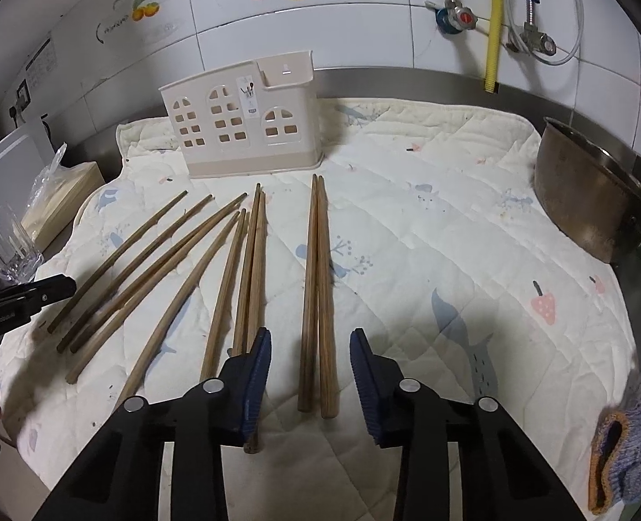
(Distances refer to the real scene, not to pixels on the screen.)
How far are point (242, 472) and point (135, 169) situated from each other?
0.507m

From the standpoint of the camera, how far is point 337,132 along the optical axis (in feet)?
1.188

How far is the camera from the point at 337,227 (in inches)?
8.97

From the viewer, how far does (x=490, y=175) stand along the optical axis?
0.926 feet

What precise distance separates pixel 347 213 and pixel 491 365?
0.171 meters

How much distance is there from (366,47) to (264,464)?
46.5 cm

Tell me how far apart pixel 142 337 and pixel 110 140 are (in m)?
0.503

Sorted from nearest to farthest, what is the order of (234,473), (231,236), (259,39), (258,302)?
(234,473) < (258,302) < (231,236) < (259,39)

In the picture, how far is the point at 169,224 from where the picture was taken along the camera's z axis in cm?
26.5

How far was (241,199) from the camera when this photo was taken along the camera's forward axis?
27.8 cm

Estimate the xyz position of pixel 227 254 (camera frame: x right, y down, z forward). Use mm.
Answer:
(-78, -5, 217)

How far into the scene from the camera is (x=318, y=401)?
0.417ft

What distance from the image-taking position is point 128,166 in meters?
0.405

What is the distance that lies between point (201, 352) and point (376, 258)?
0.138m

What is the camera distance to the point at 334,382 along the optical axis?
0.134m

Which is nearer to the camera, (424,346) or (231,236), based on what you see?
(424,346)

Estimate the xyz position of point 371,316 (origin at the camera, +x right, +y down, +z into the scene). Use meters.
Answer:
(0.031, 0.034, 0.162)

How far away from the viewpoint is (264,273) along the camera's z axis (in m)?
0.198

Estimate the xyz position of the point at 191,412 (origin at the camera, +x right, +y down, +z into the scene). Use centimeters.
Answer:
(-3.6, 4.3, 6.1)

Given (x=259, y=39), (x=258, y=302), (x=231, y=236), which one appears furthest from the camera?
(x=259, y=39)

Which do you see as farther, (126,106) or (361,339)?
(126,106)

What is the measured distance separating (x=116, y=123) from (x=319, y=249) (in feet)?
1.718

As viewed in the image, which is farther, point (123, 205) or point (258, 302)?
point (123, 205)
